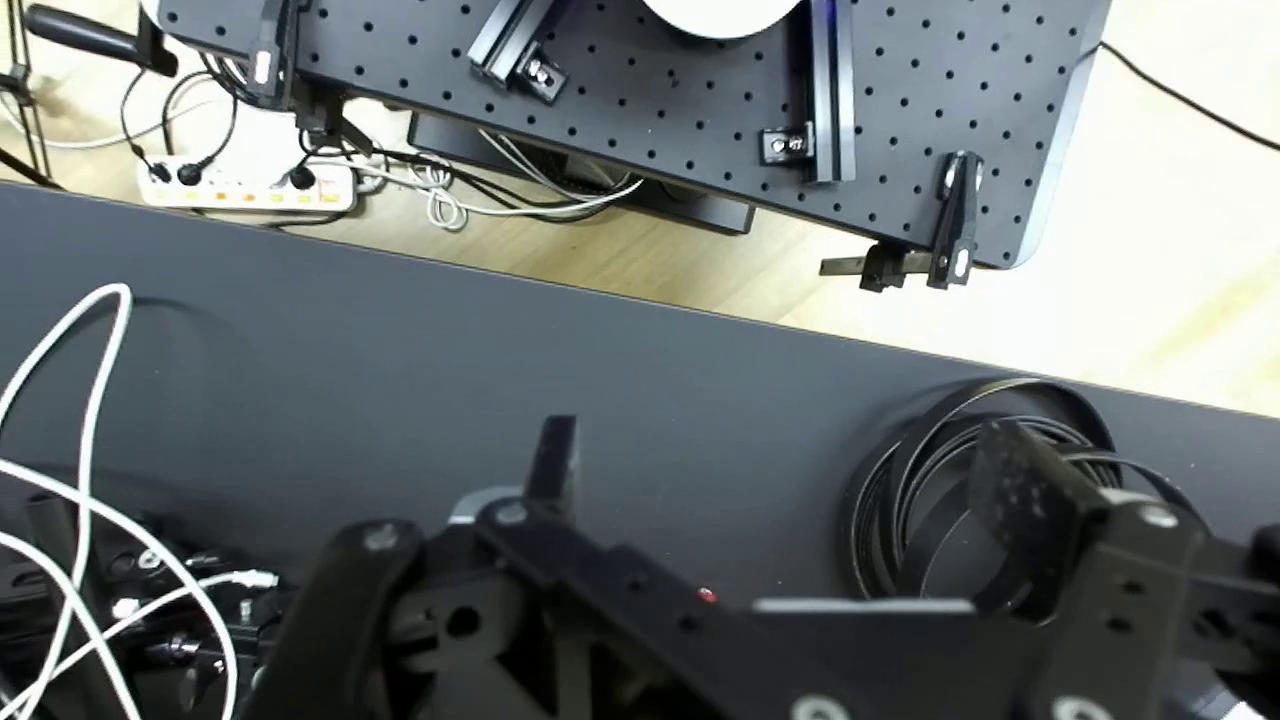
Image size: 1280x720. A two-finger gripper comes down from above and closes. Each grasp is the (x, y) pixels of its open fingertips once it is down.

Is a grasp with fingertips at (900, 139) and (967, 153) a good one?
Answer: No

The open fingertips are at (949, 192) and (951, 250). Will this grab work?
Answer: No

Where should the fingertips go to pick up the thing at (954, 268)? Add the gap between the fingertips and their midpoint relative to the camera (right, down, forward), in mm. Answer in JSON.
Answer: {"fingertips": [[912, 217], [987, 221]], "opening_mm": 62, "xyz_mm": [238, -112, 570]}

